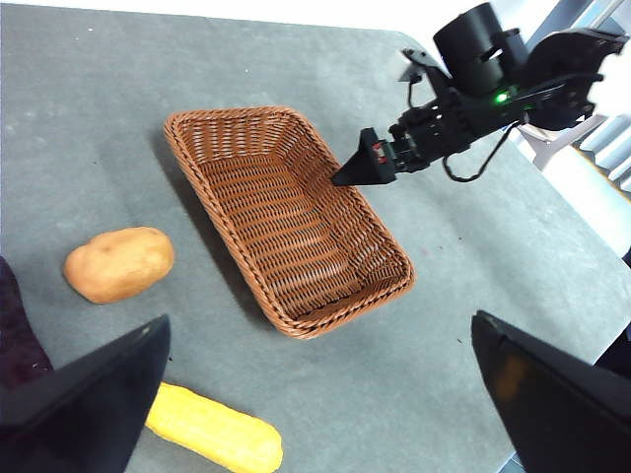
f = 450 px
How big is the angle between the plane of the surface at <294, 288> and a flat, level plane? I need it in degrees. approximately 1 degree
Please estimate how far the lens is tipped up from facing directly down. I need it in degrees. approximately 45 degrees
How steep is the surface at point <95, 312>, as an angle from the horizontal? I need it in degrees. approximately 0 degrees
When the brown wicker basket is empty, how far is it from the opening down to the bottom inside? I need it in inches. approximately 2 inches
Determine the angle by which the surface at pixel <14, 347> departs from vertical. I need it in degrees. approximately 86 degrees
